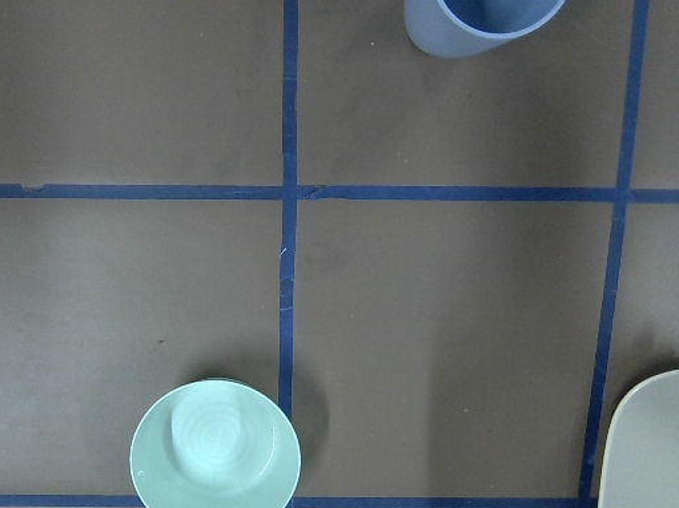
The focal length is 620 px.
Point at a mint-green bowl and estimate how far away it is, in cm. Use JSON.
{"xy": [216, 448], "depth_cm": 47.7}
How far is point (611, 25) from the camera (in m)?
0.418
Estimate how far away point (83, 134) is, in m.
0.432
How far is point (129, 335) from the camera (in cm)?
46.0
